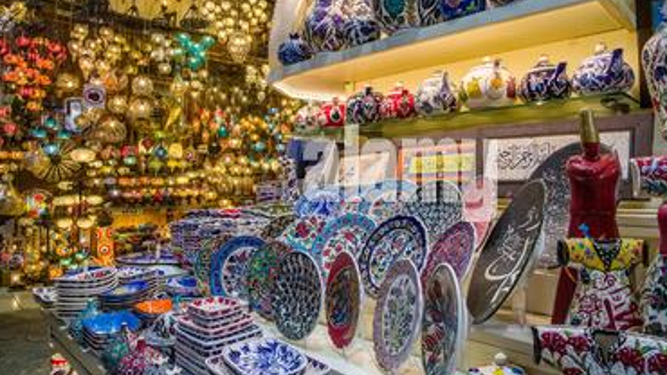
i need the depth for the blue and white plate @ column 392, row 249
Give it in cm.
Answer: Roughly 150.6 cm.
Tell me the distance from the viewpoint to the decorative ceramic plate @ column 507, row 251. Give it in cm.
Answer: Roughly 126.9 cm.
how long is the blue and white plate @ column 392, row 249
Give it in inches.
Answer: Roughly 7.9 in.
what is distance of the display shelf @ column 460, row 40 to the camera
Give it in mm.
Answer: Roughly 1622 mm.
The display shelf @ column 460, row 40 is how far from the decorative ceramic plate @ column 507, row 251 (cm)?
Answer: Roughly 63.0 cm.
